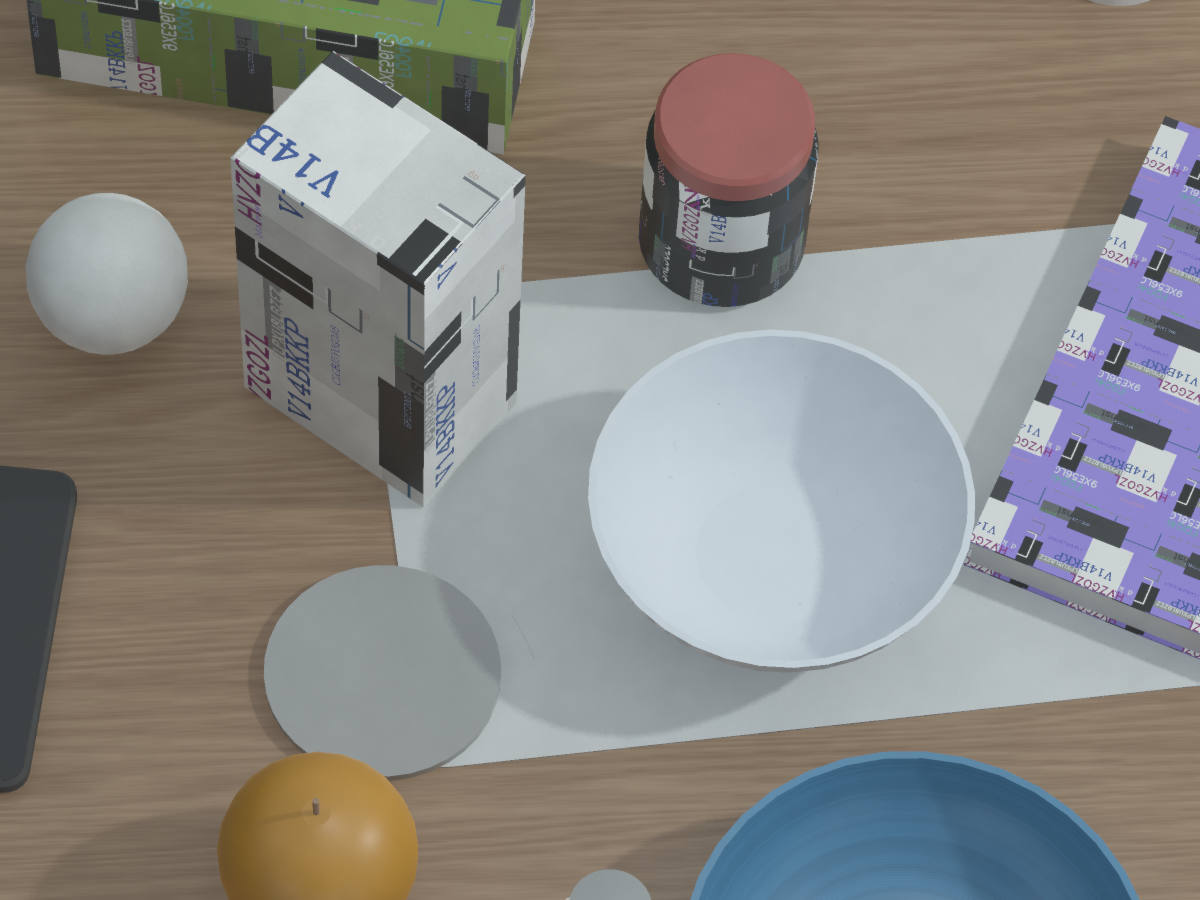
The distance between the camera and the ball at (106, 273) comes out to 184 centimeters.
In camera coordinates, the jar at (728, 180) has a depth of 184 centimeters.
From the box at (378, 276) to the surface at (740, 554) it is 22 centimeters.
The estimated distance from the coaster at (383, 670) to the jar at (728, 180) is 24 centimeters.
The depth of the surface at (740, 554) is 185 centimeters.
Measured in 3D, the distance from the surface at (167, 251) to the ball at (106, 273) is 3 centimeters.
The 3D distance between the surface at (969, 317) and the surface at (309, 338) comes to 29 centimeters.
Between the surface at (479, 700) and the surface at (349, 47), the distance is 29 centimeters.
